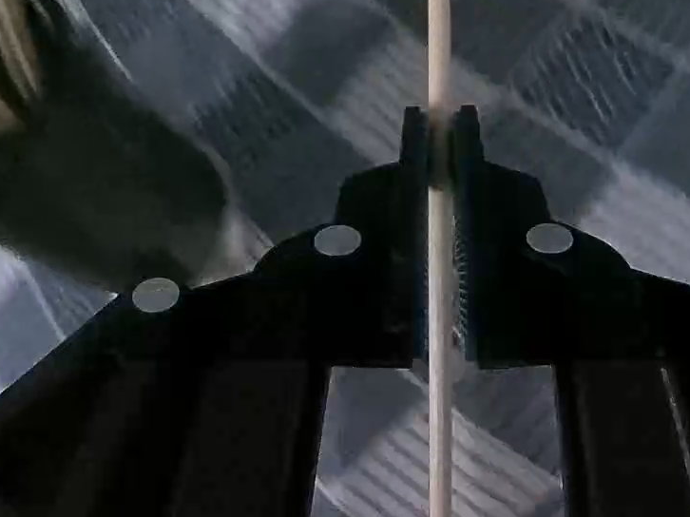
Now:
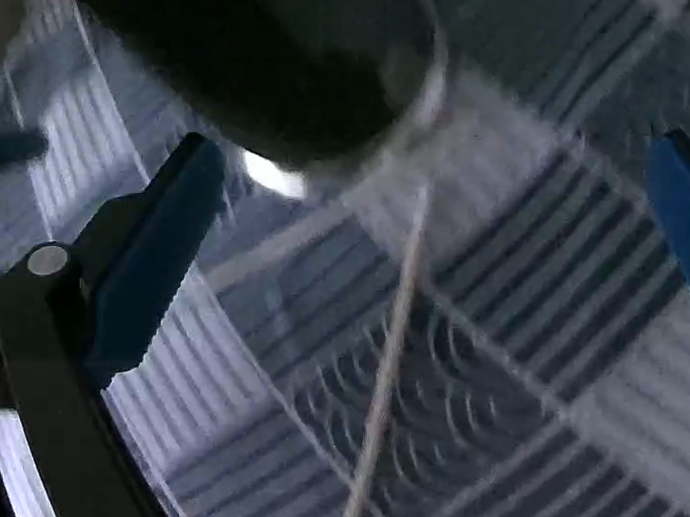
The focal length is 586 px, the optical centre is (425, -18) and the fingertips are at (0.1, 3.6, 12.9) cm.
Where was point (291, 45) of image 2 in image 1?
[104, 250]
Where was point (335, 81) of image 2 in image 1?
[140, 270]
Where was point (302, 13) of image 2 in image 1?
[114, 232]
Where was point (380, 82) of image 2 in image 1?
[175, 259]
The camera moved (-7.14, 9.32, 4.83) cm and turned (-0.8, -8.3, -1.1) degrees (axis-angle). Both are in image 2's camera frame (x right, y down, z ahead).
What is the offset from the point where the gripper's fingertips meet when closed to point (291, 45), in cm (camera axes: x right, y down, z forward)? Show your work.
In image 1: (104, 250)
Lens distortion: too large to triangulate
Depth by eye ≈ 17.8 cm
Right of the camera = (x - centre x) × depth / focal length = (291 - 425) × 17.8 / 586 = -4.1 cm
Down from the camera = (y - centre y) × depth / focal length = (45 - (-18)) × 17.8 / 586 = 1.9 cm
Offset = (right, down, depth) - fingertips = (-4.1, 1.9, 17.8) - (0.1, 3.6, 12.9) = (-4.2, -1.7, 4.9) cm
Between the fingers? no
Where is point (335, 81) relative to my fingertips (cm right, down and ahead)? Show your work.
In image 1: (140, 270)
Lens distortion: too large to triangulate
Depth by eye ≈ 19.8 cm
Right of the camera = (x - centre x) × depth / focal length = (335 - 425) × 19.8 / 586 = -3.0 cm
Down from the camera = (y - centre y) × depth / focal length = (81 - (-18)) × 19.8 / 586 = 3.3 cm
Offset = (right, down, depth) - fingertips = (-3.0, 3.3, 19.8) - (0.1, 3.6, 12.9) = (-3.1, -0.3, 6.9) cm
Between the fingers? no
